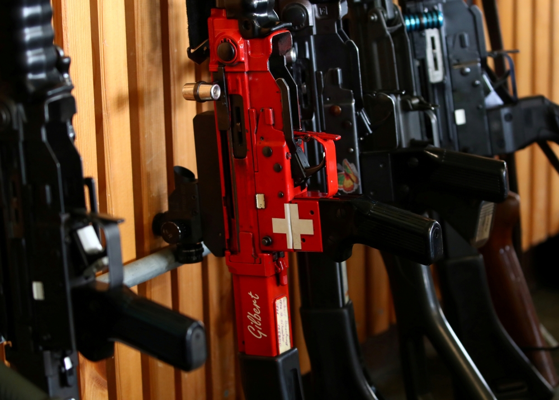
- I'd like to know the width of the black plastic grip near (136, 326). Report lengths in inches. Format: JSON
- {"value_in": 1.6}
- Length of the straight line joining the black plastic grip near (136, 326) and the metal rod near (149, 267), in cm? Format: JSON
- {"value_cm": 27.0}
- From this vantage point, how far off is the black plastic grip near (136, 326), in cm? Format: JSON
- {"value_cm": 80.6}
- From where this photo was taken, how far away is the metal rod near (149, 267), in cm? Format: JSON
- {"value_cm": 107.3}
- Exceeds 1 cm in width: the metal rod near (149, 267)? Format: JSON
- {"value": true}
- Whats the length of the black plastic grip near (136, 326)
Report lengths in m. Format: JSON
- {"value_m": 0.112}
